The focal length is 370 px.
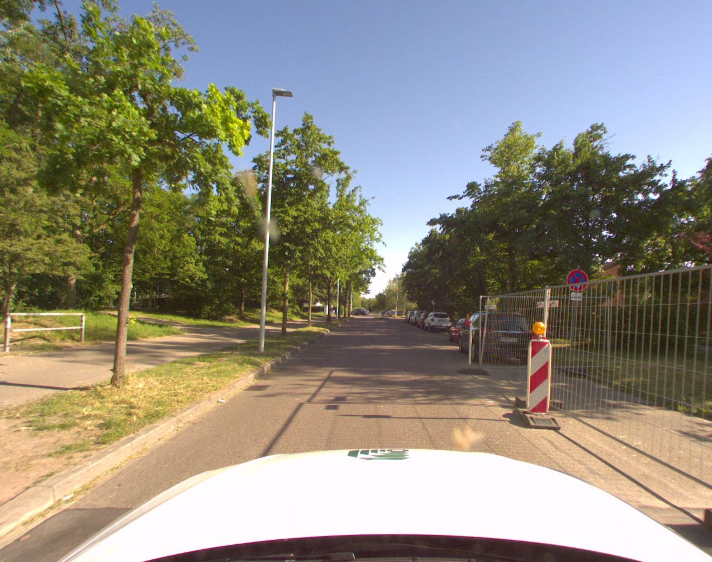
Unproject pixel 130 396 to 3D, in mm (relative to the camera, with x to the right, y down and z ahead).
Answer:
(-3415, 1746, 5725)

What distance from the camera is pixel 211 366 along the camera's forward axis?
8843 mm

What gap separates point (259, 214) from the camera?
28.3 ft

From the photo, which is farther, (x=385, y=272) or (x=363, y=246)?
(x=363, y=246)

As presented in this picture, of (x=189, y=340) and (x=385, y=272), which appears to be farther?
(x=385, y=272)

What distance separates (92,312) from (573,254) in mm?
22624

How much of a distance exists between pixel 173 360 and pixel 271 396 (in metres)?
4.90

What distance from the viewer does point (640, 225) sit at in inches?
735

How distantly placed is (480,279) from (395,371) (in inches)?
818

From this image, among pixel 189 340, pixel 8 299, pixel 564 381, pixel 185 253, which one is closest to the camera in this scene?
pixel 564 381

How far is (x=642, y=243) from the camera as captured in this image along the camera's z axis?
17380 mm

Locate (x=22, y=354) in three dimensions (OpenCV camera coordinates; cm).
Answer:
(-850, 189, 985)

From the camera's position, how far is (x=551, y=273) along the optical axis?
82.2 feet

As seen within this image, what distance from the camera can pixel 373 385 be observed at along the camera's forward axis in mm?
7678

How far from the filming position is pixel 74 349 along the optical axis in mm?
11170

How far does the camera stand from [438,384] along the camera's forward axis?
24.9ft

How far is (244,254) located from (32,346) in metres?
18.8

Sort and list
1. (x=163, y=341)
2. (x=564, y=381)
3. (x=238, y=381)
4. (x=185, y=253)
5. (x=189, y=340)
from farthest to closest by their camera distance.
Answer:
(x=185, y=253) > (x=189, y=340) > (x=163, y=341) > (x=564, y=381) > (x=238, y=381)

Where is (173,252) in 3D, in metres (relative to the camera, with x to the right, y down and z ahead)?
(-14.09, -2.08, 29.99)

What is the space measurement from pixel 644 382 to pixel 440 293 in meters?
26.5

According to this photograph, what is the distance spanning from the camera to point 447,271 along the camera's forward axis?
97.5 feet

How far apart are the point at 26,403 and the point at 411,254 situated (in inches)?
1984

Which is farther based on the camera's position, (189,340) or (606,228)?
(606,228)
